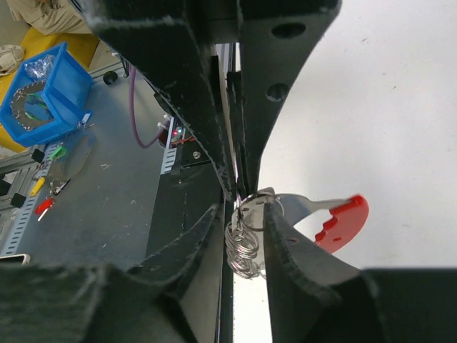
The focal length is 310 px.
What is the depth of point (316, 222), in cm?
41.3
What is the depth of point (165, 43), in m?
0.07
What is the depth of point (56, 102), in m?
0.72
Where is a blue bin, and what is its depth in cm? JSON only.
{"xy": [65, 92], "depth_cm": 75.9}
